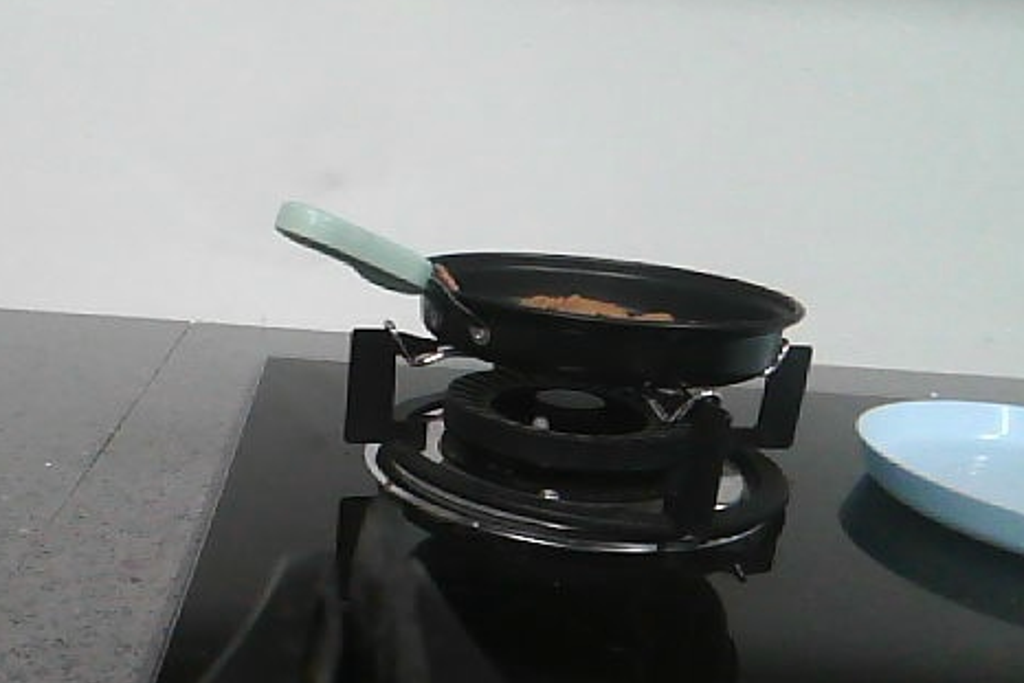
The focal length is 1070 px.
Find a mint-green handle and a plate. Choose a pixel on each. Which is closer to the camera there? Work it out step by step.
Mint-green handle: pixel (392, 266), depth ~ 38.6 cm
Plate: pixel (978, 468), depth ~ 51.4 cm
Comparison: 38.6 < 51.4
Closer: mint-green handle
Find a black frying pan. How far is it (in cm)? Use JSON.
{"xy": [719, 339], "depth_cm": 39.2}
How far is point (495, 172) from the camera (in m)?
0.719
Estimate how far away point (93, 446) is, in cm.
49.5
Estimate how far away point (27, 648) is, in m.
0.322
